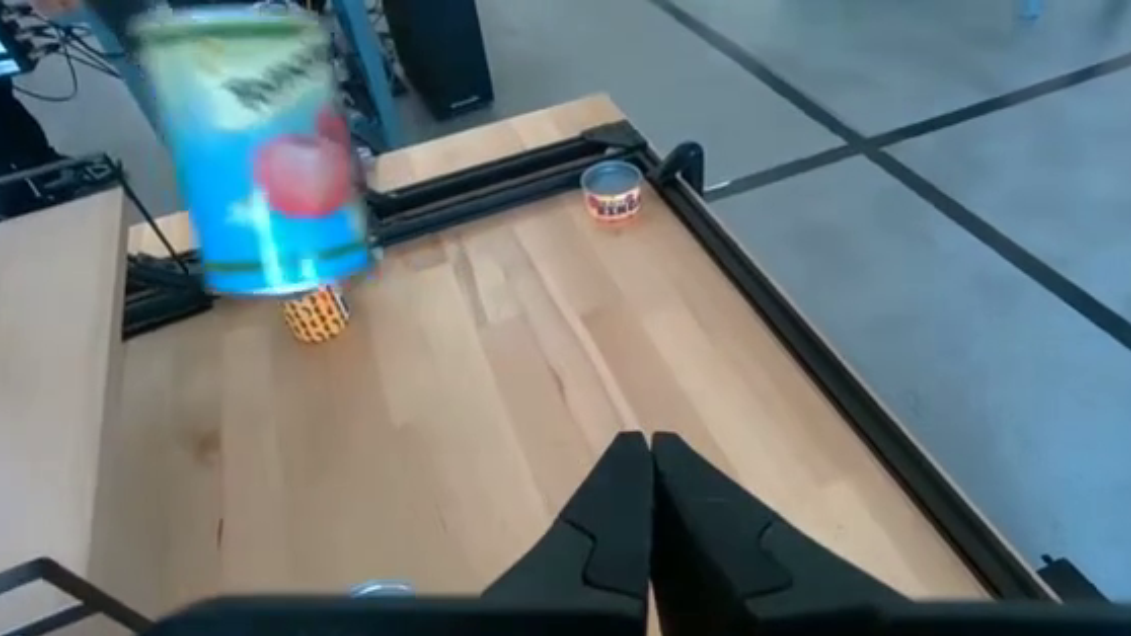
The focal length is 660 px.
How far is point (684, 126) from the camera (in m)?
2.45
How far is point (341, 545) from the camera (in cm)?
48.6
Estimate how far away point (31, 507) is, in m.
0.35
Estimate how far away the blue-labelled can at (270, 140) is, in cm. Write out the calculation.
Real size ≈ 6.3 cm
Edges: (176, 164), (345, 122)
Size in pixels = √((345 − 176)² + (164 − 122)²) = 174 px
Distance = focal length × real size / size in pixels = 660 × 6.3 / 174 = 23.9 cm
